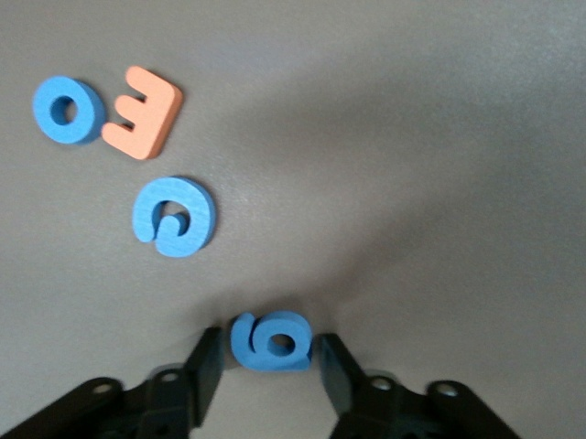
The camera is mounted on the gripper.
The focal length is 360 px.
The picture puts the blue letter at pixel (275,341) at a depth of 5.9 inches.
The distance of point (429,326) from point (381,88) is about 3.8 inches.
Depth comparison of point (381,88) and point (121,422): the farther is point (381,88).
